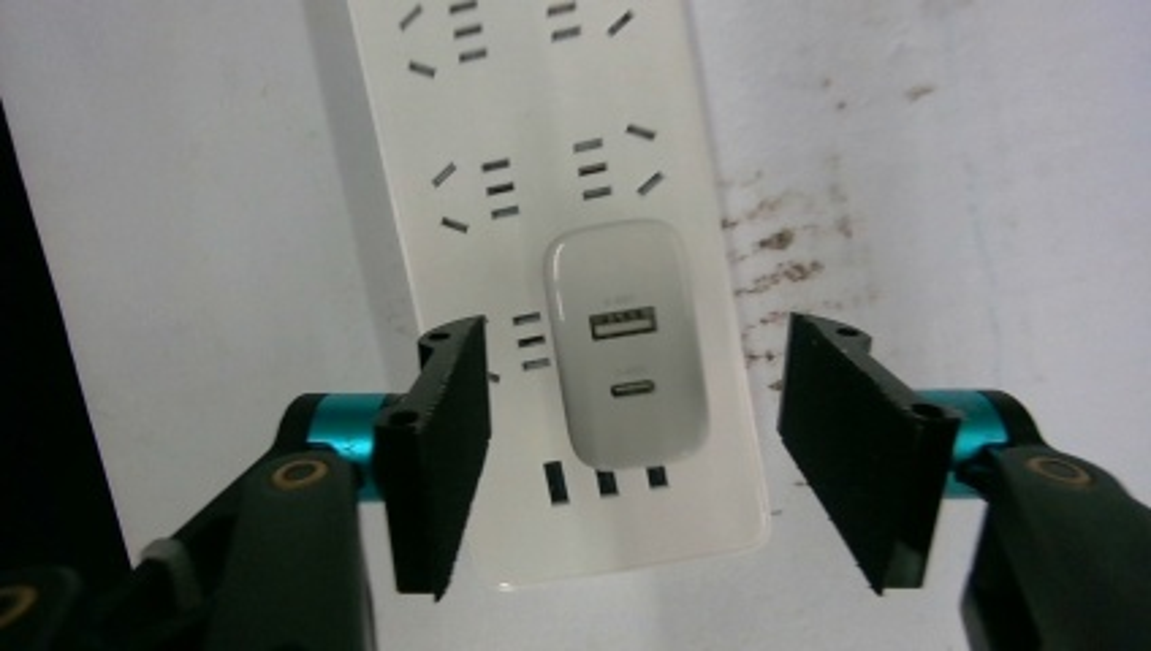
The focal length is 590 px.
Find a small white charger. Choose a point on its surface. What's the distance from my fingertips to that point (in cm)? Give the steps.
Where the fingertips would meet: pixel (621, 359), depth ≈ 11.2 cm
Small white charger: pixel (625, 343), depth ≈ 16.1 cm
Ahead = object depth - fingertip depth = 16.1 - 11.2 = 4.9 cm
Right of the fingertips ≈ 0.5 cm
Down from the fingertips ≈ -0.2 cm
Total distance = √(ahead² + right² + down²) = √(4.9² + 0.5² + (-0.2)²) = 4.9 cm
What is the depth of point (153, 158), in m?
0.195
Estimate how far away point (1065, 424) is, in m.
0.184
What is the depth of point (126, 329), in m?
0.201
